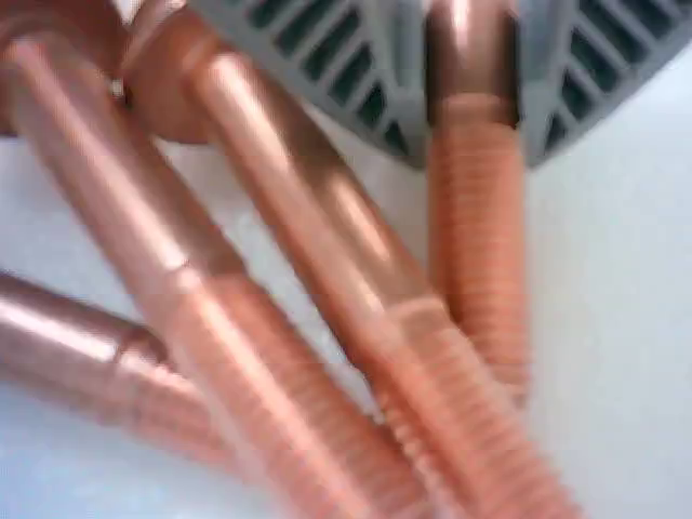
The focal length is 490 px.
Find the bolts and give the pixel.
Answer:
(233, 319)

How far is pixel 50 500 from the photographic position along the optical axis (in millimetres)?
157

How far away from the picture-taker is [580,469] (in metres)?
0.157
